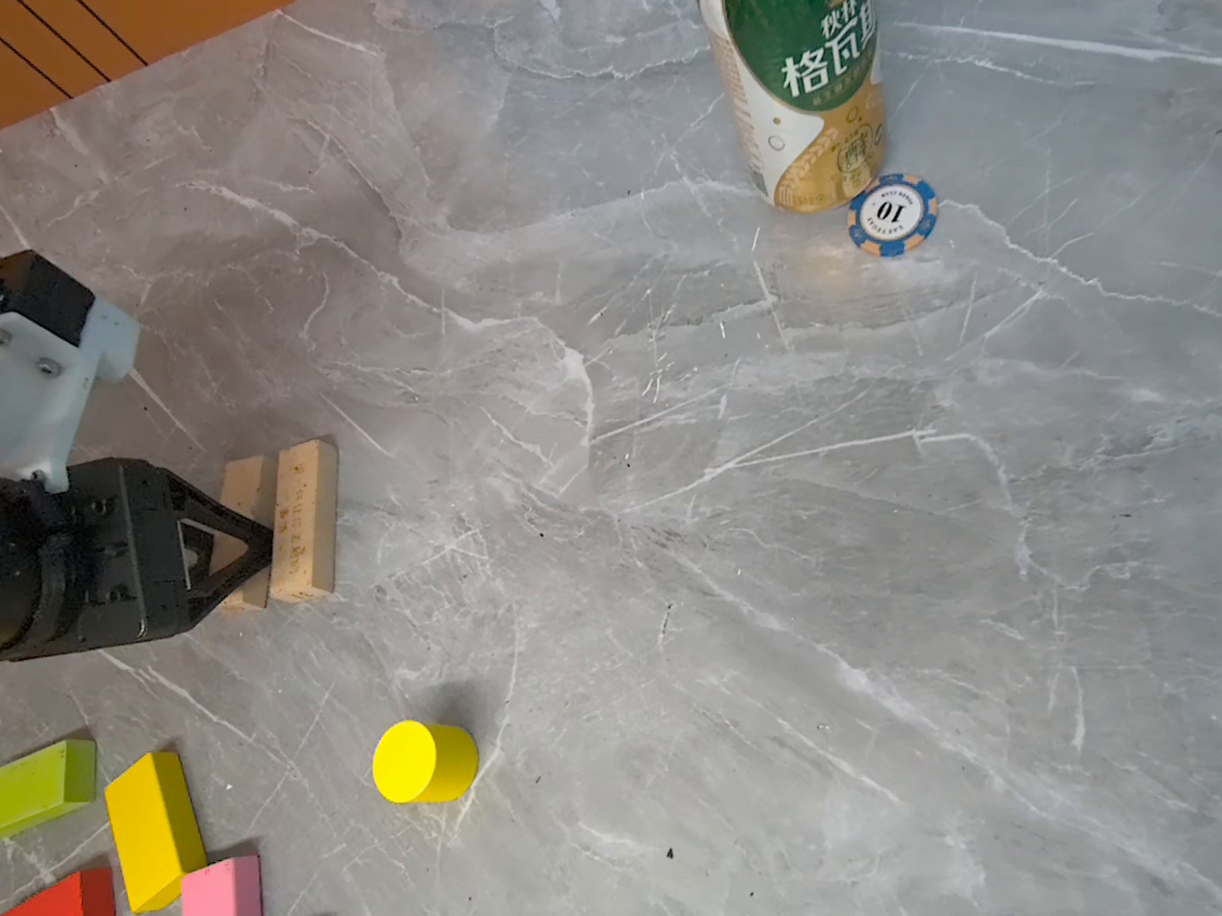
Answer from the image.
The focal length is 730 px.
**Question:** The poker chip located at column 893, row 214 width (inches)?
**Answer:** 1.6 in

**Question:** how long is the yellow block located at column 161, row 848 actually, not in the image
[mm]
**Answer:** 65 mm

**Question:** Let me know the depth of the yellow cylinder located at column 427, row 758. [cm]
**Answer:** 29.1 cm

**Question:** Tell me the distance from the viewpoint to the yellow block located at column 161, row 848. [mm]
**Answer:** 334 mm

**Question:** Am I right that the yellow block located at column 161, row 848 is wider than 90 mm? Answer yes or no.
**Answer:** no

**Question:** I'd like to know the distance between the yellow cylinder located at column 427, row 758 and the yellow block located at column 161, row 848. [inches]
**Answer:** 6.1 in

